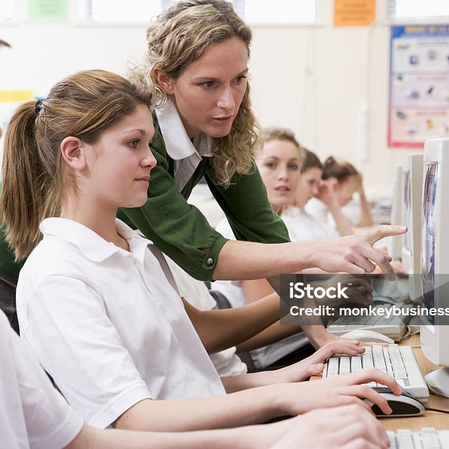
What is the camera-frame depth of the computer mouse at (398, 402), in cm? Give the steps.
Opposite edges: (370, 406), (424, 406)
Physical span across the line of sight ~ 7.5 cm
Span in the image = 424 - 370 = 54 px
Focal length ~ 690 px
Depth = focal length * physical span / span in the image = 690 * 7.5 / 54 = 95.8 cm
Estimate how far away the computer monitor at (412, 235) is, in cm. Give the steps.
Opposite edges: (413, 154), (411, 297)
Physical span across the line of sight ~ 37.4 cm
Span in the image = sqrt((413 - 411)**2 + (297 - 154)**2) = 143 px
Depth = focal length * physical span / span in the image = 690 * 37.4 / 143 = 180.5 cm
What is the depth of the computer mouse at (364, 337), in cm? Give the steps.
Opposite edges: (340, 335), (394, 342)
Physical span across the line of sight ~ 10.9 cm
Span in the image = sqrt((394 - 340)**2 + (342 - 335)**2) = 54 px
Depth = focal length * physical span / span in the image = 690 * 10.9 / 54 = 139.3 cm
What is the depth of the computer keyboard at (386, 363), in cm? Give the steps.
Opposite edges: (324, 365), (429, 390)
Physical span across the line of sight ~ 17.8 cm
Span in the image = sqrt((429 - 324)**2 + (390 - 365)**2) = 108 px
Depth = focal length * physical span / span in the image = 690 * 17.8 / 108 = 113.7 cm
